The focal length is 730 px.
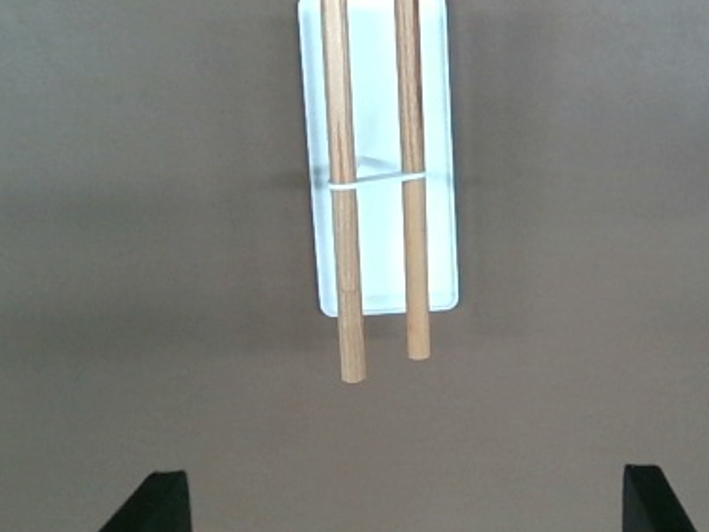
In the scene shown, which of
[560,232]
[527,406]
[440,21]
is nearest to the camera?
[440,21]

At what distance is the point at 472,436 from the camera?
59.6 centimetres

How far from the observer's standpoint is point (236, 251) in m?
0.568

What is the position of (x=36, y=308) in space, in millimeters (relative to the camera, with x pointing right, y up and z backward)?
(-235, -30, -587)

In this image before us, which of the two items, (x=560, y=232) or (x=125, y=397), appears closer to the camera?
(x=560, y=232)

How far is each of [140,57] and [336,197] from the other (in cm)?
20.6

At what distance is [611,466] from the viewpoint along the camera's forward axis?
0.597m

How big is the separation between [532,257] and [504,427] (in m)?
0.142

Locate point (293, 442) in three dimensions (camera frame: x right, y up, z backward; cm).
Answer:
(-4.6, -13.8, -60.3)

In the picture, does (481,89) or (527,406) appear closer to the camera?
(481,89)

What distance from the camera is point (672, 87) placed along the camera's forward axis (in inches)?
20.43

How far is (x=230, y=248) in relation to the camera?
568 millimetres

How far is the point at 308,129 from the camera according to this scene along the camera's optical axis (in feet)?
1.747

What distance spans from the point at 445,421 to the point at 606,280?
0.560 feet

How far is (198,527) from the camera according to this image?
0.625 meters

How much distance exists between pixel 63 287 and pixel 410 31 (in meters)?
0.332

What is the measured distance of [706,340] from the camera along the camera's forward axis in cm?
56.6
